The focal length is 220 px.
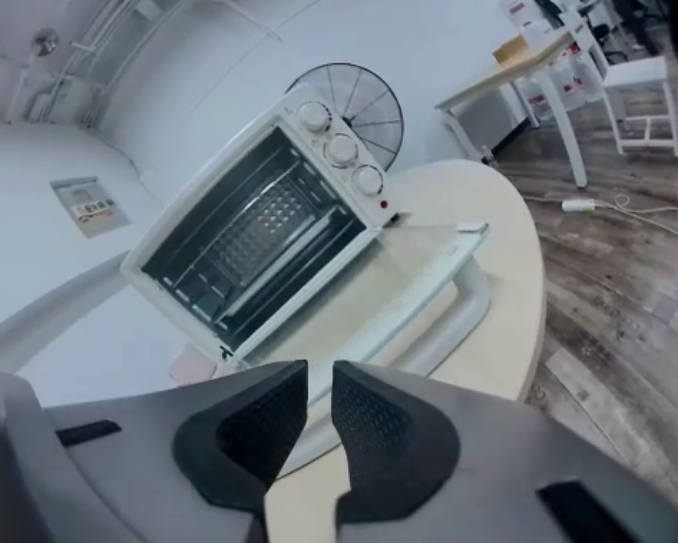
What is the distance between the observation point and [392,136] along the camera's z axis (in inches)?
42.92

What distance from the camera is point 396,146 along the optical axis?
43.63 inches

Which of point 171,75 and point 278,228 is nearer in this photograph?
point 278,228

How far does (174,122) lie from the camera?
4.264ft

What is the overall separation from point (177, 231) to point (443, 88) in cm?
219.8

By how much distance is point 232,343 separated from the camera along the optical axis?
0.351 m

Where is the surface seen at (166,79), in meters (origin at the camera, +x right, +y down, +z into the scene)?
(-1.480, -1.653, 1.120)

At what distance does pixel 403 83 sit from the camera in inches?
53.92

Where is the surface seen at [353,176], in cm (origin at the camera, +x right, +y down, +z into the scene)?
(2.3, -14.2, 30.6)

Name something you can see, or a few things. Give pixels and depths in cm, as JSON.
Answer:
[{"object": "handle", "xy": [473, 311], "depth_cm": 14.6}]

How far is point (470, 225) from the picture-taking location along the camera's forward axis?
0.140m

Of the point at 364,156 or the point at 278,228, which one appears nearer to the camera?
the point at 364,156

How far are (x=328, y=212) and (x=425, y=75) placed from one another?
197.8 cm

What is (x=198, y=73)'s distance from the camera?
1164mm

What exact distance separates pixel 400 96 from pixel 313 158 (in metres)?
1.762

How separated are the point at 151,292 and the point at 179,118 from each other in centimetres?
197.4

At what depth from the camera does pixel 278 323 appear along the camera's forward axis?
333 millimetres
